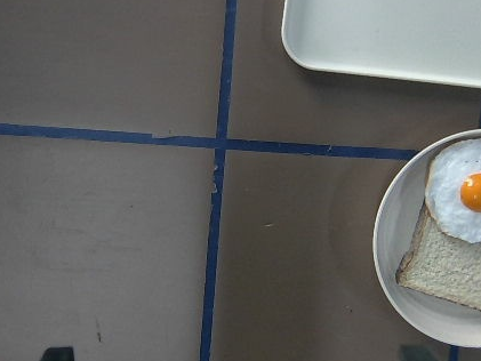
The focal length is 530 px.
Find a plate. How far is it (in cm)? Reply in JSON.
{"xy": [450, 322], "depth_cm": 48.9}
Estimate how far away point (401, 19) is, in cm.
47.6
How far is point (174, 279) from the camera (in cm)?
50.3
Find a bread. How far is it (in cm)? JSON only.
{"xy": [478, 275], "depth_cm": 48.1}
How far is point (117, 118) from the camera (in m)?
0.488
